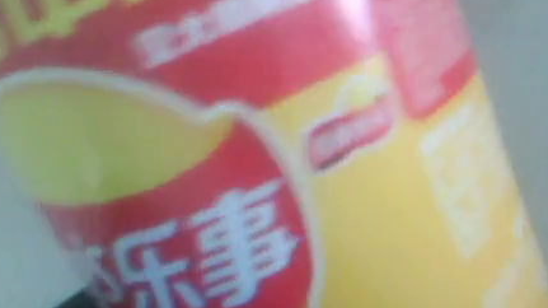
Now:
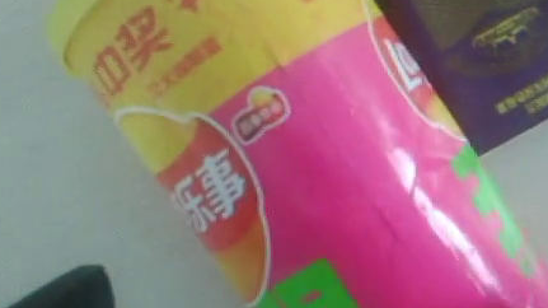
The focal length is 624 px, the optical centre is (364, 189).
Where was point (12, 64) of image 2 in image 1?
out of view
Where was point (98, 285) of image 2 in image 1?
on the gripper
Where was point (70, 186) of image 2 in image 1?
out of view
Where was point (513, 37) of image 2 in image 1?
out of view
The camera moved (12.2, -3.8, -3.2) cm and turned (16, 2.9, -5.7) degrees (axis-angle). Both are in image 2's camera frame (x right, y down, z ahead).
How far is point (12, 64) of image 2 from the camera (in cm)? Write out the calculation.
Same point in image 1: out of view, so can't triangulate
Depth: about 17.6 cm
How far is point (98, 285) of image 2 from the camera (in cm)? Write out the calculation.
Same point in image 1: it moves with the camera, so can't triangulate
Depth: about 11.1 cm
